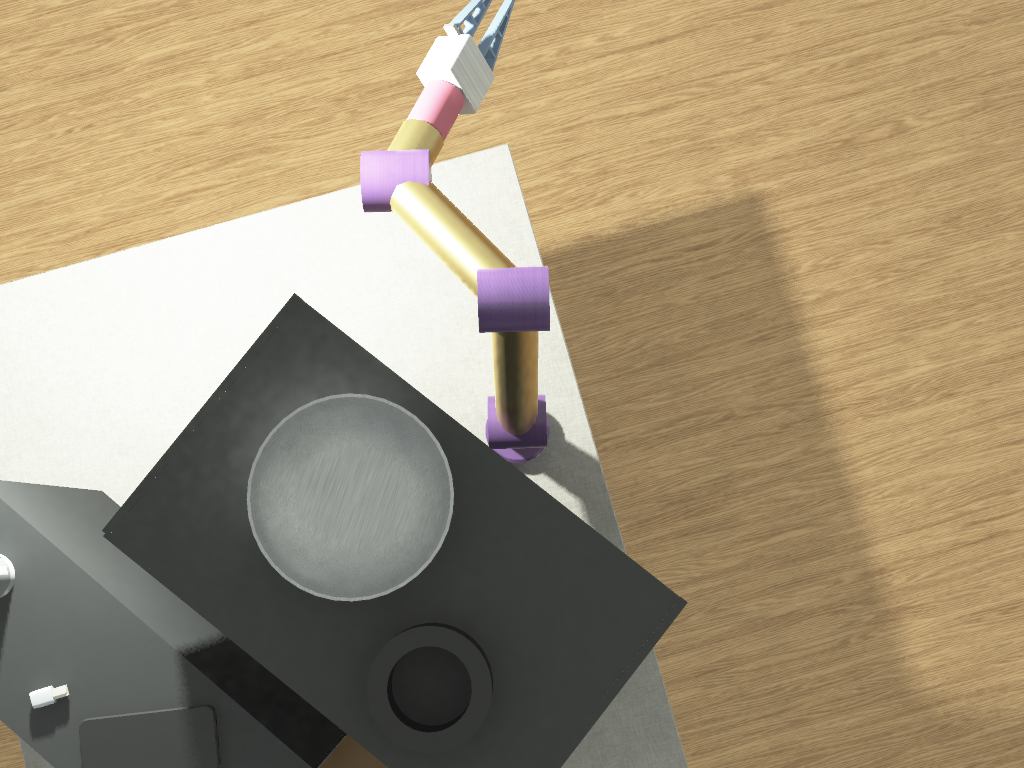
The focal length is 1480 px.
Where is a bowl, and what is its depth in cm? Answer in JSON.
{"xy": [350, 497], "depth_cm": 138.7}
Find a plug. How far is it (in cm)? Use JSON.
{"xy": [47, 695], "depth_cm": 157.9}
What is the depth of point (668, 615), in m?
1.378
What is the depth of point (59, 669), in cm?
159.4
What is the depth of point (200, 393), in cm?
211.5
